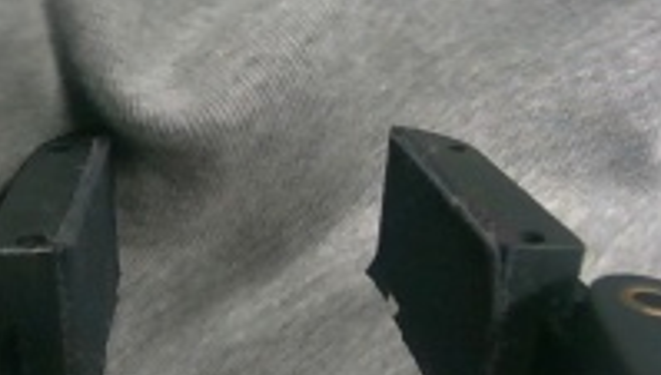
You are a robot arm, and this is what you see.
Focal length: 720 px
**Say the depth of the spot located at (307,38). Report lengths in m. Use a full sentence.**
The spot located at (307,38) has a depth from the camera of 0.13m.

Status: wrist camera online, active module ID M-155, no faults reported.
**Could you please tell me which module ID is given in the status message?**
M-155

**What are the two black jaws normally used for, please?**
Gripping objects

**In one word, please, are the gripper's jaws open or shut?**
Open

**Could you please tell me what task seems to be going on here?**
Handling grey fabric

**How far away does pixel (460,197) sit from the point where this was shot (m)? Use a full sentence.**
The distance between the camera and pixel (460,197) comes out to 0.09m.

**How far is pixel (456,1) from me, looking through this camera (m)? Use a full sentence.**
Pixel (456,1) sits 0.15m from the camera.

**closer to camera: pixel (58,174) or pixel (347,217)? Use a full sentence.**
Between pixel (58,174) and pixel (347,217), the one closer to the camera is pixel (58,174).

